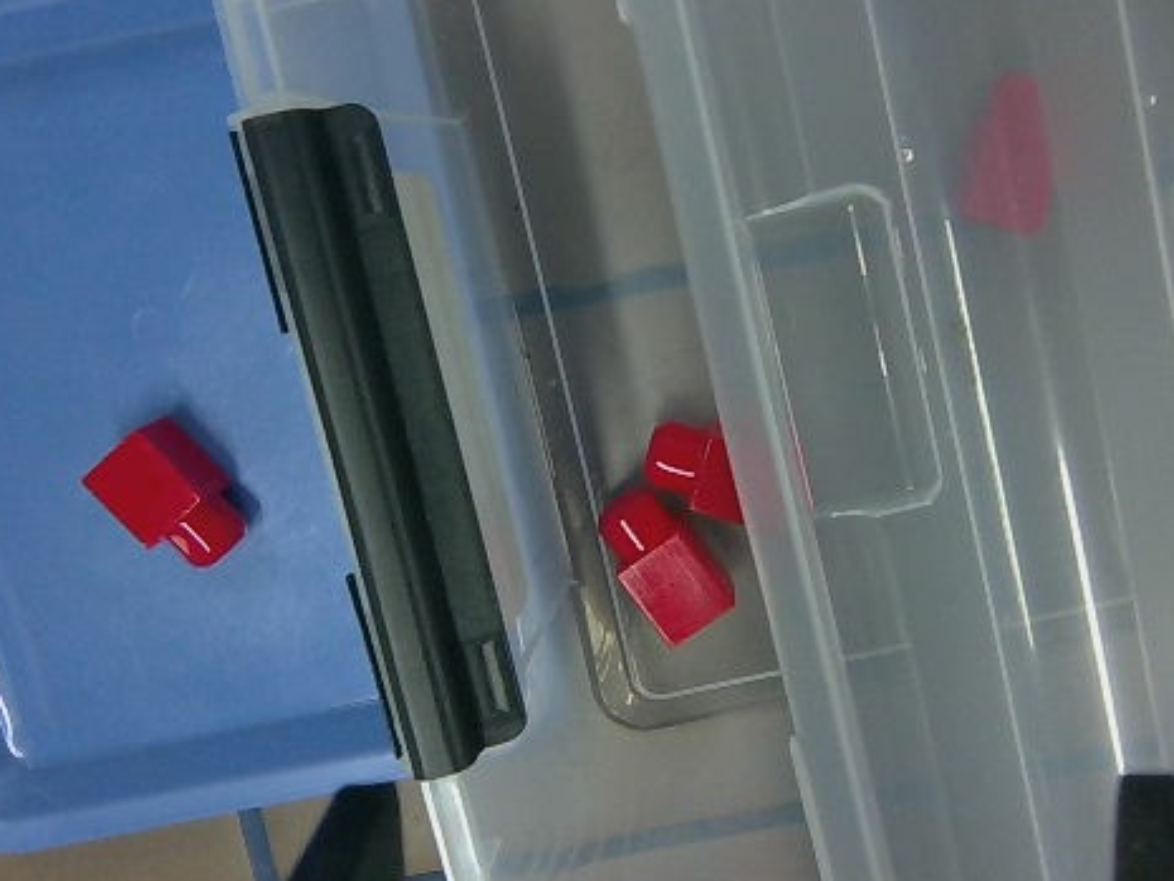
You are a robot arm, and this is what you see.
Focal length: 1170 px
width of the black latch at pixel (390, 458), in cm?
3.1 centimetres wide.

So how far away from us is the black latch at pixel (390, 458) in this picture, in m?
I'd estimate 0.291 metres.

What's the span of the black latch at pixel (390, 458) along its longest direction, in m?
close to 0.169 metres

